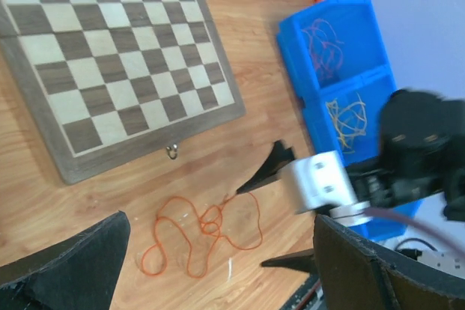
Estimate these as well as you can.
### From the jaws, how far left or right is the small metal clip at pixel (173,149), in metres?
That's 0.06 metres to the left.

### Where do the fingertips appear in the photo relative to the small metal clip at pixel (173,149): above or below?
The fingertips appear below the small metal clip at pixel (173,149) in the photo.

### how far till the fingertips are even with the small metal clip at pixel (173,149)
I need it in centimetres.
22 centimetres in the pointing direction.

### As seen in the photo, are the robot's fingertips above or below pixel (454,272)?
The robot's fingertips appear above pixel (454,272) in the photo.

